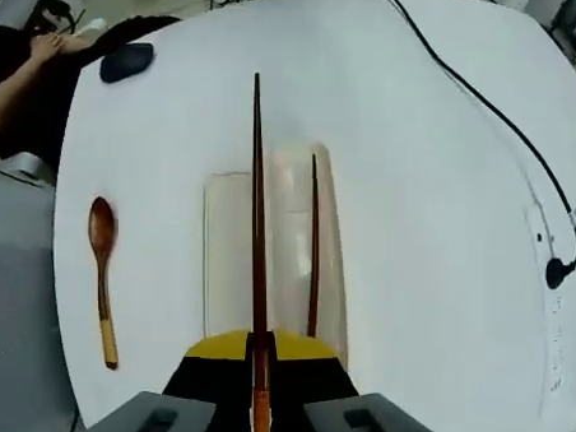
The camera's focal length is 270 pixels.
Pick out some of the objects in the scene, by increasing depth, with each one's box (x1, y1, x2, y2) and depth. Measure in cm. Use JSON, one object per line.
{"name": "wooden spoon", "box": [89, 196, 119, 370], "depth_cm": 25.2}
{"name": "black computer mouse", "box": [99, 43, 154, 83], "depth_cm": 31.9}

